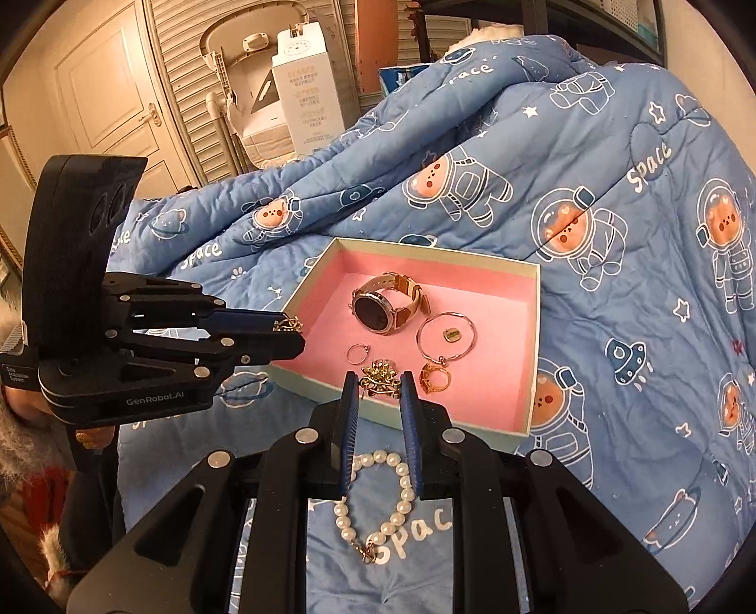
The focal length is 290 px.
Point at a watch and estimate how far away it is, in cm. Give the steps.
Pixel: (376, 314)
Opposite edges: (356, 318), (420, 286)
Apparent size = sqrt((420 - 356)**2 + (318 - 286)**2) = 72 px
True size ~ 6.5 cm
Distance = focal length * true size / apparent size = 290 * 6.5 / 72 = 26.2 cm
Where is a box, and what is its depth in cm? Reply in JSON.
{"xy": [303, 73], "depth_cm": 40.5}
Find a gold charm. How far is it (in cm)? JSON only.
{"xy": [429, 370], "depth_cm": 22.5}
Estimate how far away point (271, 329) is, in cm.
16.7
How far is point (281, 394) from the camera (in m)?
0.230
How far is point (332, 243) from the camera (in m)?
0.280
